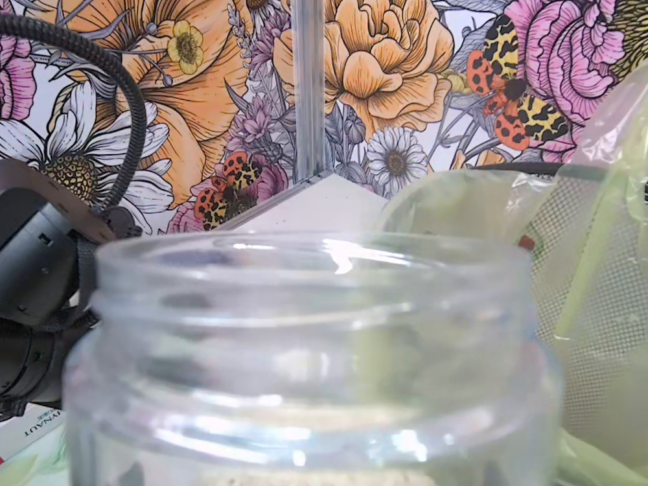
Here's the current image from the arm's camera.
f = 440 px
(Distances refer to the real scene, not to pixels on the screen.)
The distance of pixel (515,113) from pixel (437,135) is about 0.120 metres.
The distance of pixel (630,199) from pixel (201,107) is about 0.558 metres.
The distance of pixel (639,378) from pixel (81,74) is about 0.620 metres.
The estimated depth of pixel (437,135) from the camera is 0.662 metres.
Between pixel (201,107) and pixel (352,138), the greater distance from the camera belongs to pixel (352,138).
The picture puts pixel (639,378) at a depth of 0.309 metres.
